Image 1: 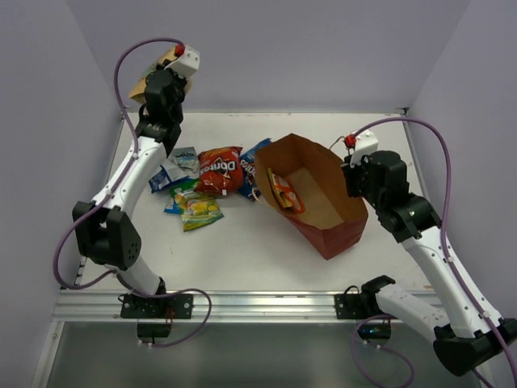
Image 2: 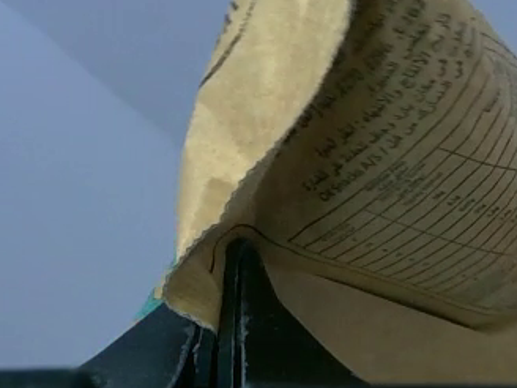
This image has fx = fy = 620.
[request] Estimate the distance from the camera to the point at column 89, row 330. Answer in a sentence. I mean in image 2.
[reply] By my estimate, the point at column 89, row 330 is 47.1 cm from the camera.
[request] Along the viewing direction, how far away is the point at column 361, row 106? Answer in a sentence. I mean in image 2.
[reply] In camera coordinates, the point at column 361, row 106 has a depth of 11.1 cm.
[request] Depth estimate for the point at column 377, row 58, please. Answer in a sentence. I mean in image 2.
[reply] Measured from the camera, the point at column 377, row 58 is 10.7 cm away.
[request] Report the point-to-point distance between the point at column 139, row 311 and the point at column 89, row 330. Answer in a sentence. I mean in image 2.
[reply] The distance separating the point at column 139, row 311 and the point at column 89, row 330 is roughly 4.5 cm.
